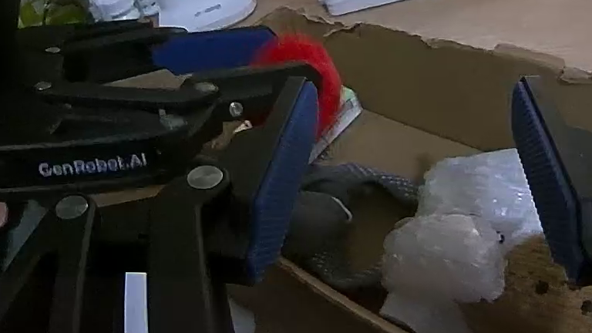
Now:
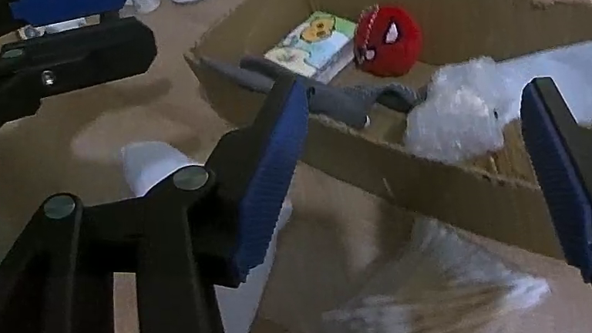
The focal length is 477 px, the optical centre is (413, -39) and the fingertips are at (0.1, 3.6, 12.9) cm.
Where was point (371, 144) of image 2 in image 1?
[335, 306]
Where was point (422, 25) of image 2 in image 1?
[420, 98]
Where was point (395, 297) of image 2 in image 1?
out of view
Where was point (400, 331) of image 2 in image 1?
out of view
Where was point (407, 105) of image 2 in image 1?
[396, 206]
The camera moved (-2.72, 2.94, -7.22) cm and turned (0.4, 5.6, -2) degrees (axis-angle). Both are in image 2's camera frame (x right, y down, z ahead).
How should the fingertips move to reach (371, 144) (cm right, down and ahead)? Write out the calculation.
In image 1: (335, 306)
Lens distortion: too large to triangulate
Depth by eye ≈ 19.3 cm
Right of the camera ≈ -1.8 cm
Down from the camera ≈ 7.8 cm
Offset = (right, down, depth) − fingertips = (-1.8, 7.8, 19.3) − (0.1, 3.6, 12.9) = (-1.9, 4.2, 6.4) cm
Between the fingers? no
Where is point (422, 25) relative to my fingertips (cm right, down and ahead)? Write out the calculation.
In image 1: (420, 98)
Lens distortion: small
Corrected for the turn = (420, 98) rotated by (-0.4, -5.6, 2) degrees = (368, 101)
Parallax in y = 101 − 25 = 76 px
Pixels from centre = 101 − (-39) = 140 px
Depth = (focal length × move down − pixels from centre × move ahead) ÷ parallax = (477 × 2.94 − 140 × (-7.22)) ÷ 76 = (1402.38 − (-1010.8)) ÷ 76 = 2413.18 ÷ 76 = 31.8 cm
Right of the camera = (x − centre x) × depth ÷ focal length = (422 − 413) × 31.8 ÷ 477 = 0.6 cm
Down from the camera = (y − centre y) × depth ÷ focal length = (25 − (-39)) × 31.8 ÷ 477 = 4.3 cm
Offset = (right, down, depth) − fingertips = (0.6, 4.3, 31.8) − (0.1, 3.6, 12.9) = (0.5, 0.7, 18.9) cm
Between the fingers? no
